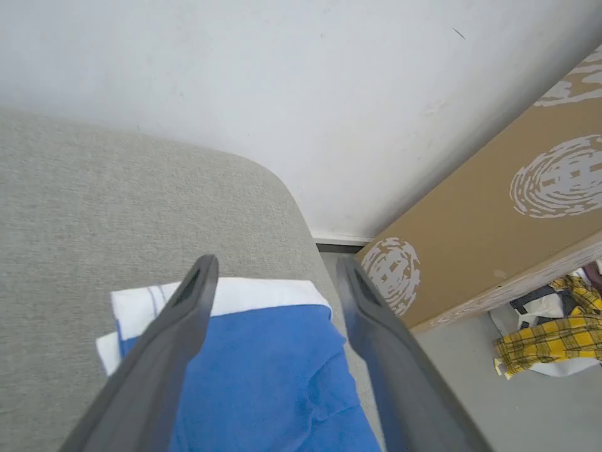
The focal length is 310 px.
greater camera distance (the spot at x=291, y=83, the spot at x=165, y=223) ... spot at x=291, y=83
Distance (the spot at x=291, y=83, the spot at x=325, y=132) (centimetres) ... 12.2
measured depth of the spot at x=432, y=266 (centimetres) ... 72.5
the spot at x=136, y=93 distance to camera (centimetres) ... 38.6
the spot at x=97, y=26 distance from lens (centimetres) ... 31.3
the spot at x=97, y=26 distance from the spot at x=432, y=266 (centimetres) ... 73.2
